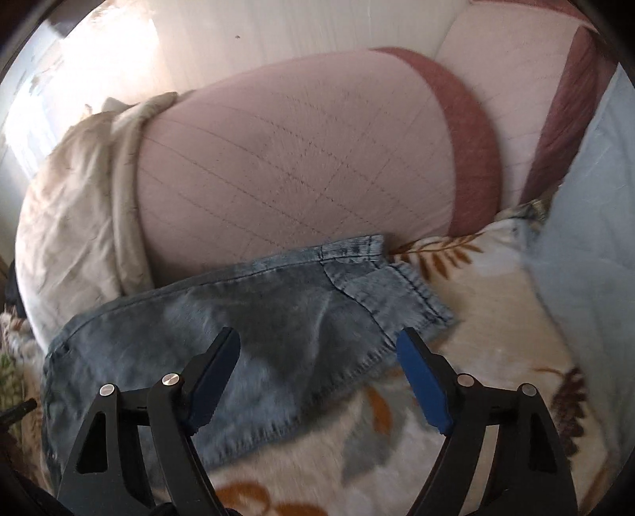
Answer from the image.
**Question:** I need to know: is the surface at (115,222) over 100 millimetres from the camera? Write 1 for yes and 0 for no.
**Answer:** 1

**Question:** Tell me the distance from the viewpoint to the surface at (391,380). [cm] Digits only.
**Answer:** 17.3

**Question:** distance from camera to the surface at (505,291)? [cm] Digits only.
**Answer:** 19.4

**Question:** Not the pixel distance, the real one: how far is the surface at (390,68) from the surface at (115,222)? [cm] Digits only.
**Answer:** 35.2

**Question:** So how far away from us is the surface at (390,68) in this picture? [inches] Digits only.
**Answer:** 7.9

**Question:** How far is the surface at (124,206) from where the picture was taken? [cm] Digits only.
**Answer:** 20.2

